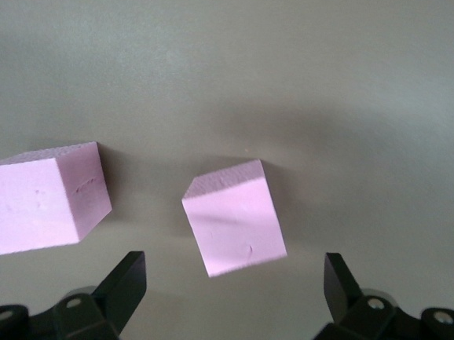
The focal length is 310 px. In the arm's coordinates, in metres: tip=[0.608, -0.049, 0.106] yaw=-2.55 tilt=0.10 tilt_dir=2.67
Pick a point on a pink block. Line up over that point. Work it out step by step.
Pink block: pixel (55, 199)
Where the gripper would land: (235, 229)
Error right in the image ≈ -0.122 m
Error up in the image ≈ 0.027 m
Image right, in the arm's axes = (cos(yaw), sin(yaw)) = (cos(-2.55), sin(-2.55)) = (-0.830, -0.558)
Image up, in the arm's axes = (-sin(yaw), cos(yaw)) = (0.558, -0.830)
Move = error right × image right + error up × image up = -0.122 × (-0.830, -0.558) + 0.027 × (0.558, -0.830) = (0.116, 0.046) m
Goal = tip + move = (0.608, -0.049) + (0.116, 0.046) = (0.724, -0.003) m
Distance to move = √(0.116² + 0.046²) = 0.125 m
Lined up before moving (within 0.02 m)? 0.125 ≥ 0.02, so no
